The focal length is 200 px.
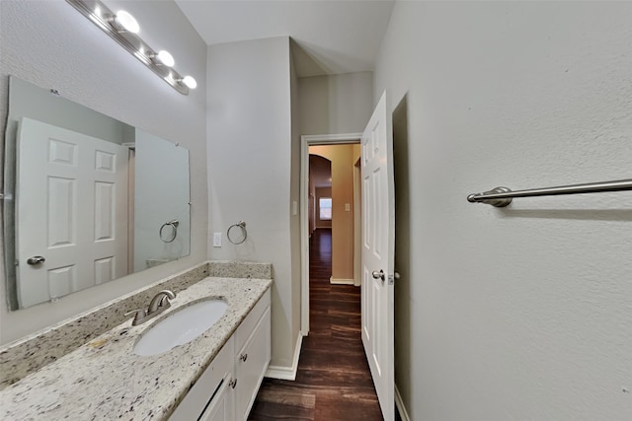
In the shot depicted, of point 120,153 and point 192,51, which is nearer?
point 120,153

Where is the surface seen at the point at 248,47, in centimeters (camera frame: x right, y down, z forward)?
(-52, -125, 154)

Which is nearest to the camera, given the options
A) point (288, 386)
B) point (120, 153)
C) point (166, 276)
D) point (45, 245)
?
point (45, 245)

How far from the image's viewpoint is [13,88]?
2.09ft

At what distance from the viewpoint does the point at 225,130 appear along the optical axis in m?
1.55

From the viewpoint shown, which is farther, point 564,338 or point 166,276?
point 166,276

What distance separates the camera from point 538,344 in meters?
0.43

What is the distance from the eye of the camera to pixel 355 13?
134cm

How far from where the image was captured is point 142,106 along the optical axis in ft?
3.50

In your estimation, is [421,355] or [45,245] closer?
[45,245]

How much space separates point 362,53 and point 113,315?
92.6 inches

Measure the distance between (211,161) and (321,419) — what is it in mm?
1878

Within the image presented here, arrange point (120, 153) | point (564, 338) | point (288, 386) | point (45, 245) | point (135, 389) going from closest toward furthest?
point (564, 338)
point (135, 389)
point (45, 245)
point (120, 153)
point (288, 386)

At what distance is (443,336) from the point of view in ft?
2.62

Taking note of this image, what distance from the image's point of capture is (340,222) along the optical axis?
126 inches

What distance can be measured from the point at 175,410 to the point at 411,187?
1286 mm

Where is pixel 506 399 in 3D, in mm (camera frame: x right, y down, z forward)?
(489, 488, 515)

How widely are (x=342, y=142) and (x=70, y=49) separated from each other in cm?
176

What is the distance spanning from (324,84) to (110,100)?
5.46ft

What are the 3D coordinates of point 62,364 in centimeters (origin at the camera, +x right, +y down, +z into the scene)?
(-86, 52, 68)

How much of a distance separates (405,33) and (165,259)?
1.91m

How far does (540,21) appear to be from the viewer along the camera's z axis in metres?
0.43

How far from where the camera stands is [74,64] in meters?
0.80
